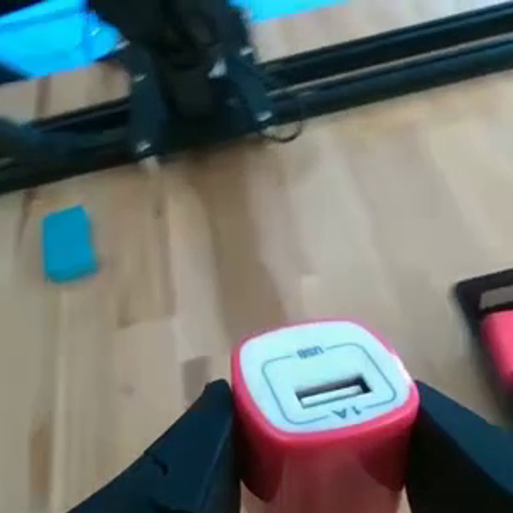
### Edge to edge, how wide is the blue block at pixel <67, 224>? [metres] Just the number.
0.037

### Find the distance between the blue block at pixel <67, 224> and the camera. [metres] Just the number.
0.450

